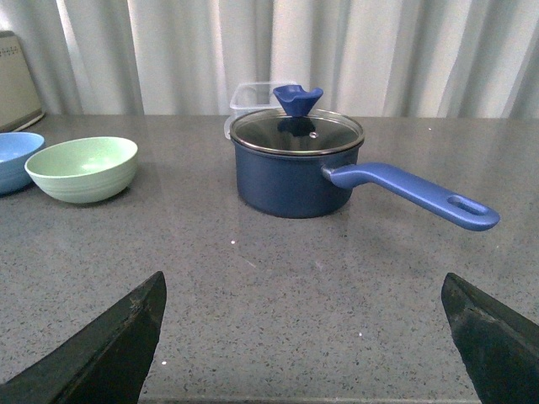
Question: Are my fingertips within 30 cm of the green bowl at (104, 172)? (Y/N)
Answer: N

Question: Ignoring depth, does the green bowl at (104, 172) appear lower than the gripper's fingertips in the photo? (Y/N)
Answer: N

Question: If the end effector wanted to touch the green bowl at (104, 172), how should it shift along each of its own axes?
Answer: 21.0 cm left, then 9.8 cm down, then 29.3 cm forward

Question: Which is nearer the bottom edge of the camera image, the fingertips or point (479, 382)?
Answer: point (479, 382)

